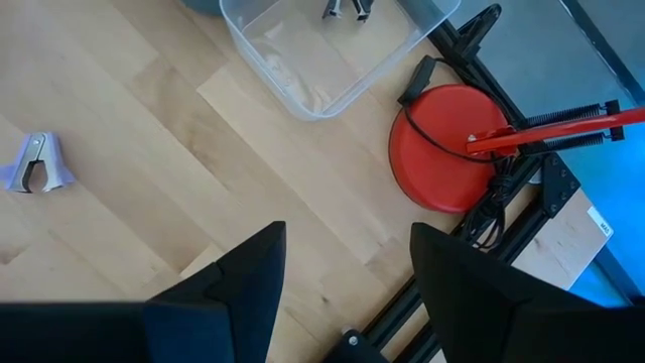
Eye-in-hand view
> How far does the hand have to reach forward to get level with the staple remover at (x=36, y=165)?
Looking down the gripper's axis, the fingertips are behind the staple remover at (x=36, y=165) by 18.4 centimeters.
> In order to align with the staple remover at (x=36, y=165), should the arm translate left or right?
With respect to the fingers, the staple remover at (x=36, y=165) is located on the left.
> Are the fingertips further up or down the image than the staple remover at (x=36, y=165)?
The fingertips are further down in the image.
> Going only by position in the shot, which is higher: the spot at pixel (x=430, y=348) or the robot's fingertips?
In the shot, the robot's fingertips appear higher than the spot at pixel (x=430, y=348).
